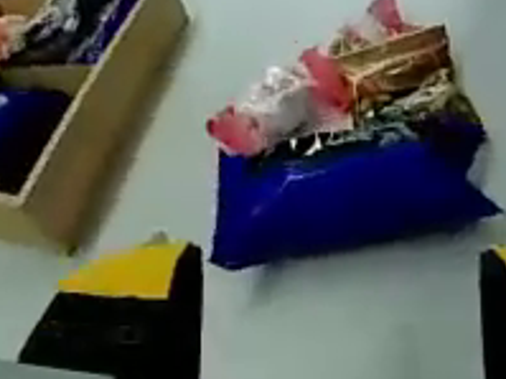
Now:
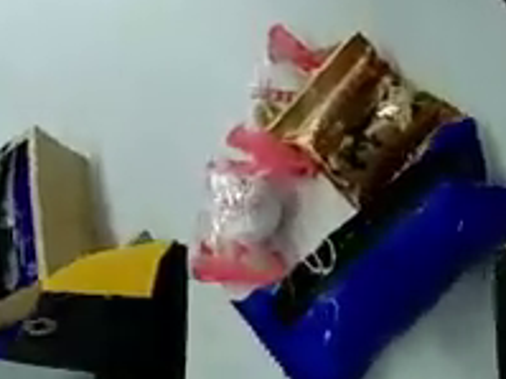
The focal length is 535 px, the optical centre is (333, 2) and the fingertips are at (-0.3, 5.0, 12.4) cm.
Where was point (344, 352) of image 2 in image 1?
[272, 231]
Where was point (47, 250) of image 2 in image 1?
[115, 52]
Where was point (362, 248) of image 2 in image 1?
[335, 154]
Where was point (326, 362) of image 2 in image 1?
[249, 226]
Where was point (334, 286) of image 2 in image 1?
[296, 169]
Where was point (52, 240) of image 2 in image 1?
[124, 49]
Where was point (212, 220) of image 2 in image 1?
[248, 94]
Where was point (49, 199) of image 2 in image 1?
[142, 23]
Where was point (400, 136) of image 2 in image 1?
[426, 114]
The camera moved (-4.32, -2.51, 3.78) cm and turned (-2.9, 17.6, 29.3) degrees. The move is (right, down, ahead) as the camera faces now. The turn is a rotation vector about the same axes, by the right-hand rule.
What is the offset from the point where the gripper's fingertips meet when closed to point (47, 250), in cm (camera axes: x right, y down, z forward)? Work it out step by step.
Match in image 1: (115, 52)
Lens distortion: too large to triangulate
Estimated depth ≈ 21.4 cm
Right of the camera ≈ -14.0 cm
Down from the camera ≈ 12.2 cm
Offset = (right, down, depth) - fingertips = (-14.0, 12.2, 21.4) - (-0.3, 5.0, 12.4) = (-13.7, 7.2, 9.0) cm
If I closed now, would that point be between the fingertips? no
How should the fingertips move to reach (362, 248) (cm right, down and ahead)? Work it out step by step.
Match in image 1: (335, 154)
Lens distortion: large, but it has little effect on this depth
With the camera's turn undone = (335, 154) rotated by (2.9, -17.6, -29.3) degrees = (244, 150)
Disparity in x = 244 - 362 = -118 px
Pixels from centre = 244 - 333 = -89 px
Depth = (focal length * move right - pixels from centre * move ahead) / disparity = (535 * (-4.32) - (-89) * 3.78) / (-118) = (-2311.2 - (-336.42)) / (-118) = -1974.78 / (-118) = 16.7 cm
Right of the camera ≈ 1.0 cm
Down from the camera ≈ 8.3 cm
Offset = (right, down, depth) - fingertips = (1.0, 8.3, 16.7) - (-0.3, 5.0, 12.4) = (1.3, 3.3, 4.3) cm
If I closed now, would that point be between the fingertips? no
